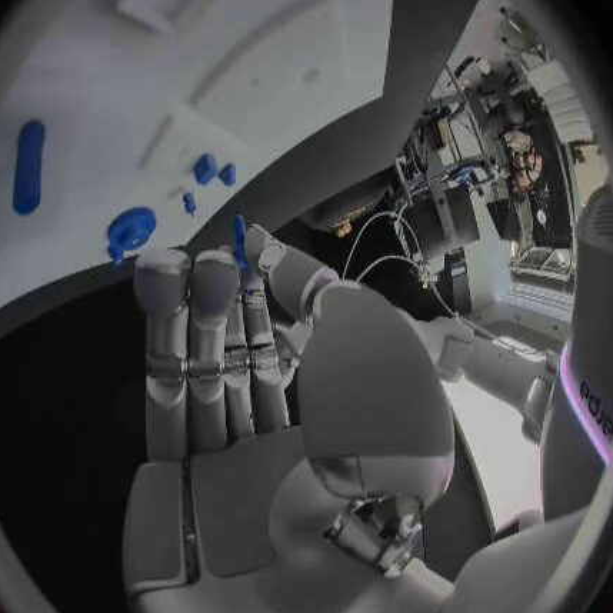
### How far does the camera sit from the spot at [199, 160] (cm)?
15.2 cm, roughly.

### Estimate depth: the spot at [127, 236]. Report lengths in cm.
It's about 15.3 cm away.

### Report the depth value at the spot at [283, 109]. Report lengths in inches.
Roughly 5.9 in from the viewpoint.

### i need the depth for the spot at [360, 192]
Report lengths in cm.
The camera is 130.1 cm from the spot at [360, 192].

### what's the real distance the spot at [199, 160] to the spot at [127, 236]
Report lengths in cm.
Roughly 11.0 cm in a straight line.

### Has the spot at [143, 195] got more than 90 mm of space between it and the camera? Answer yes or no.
Yes

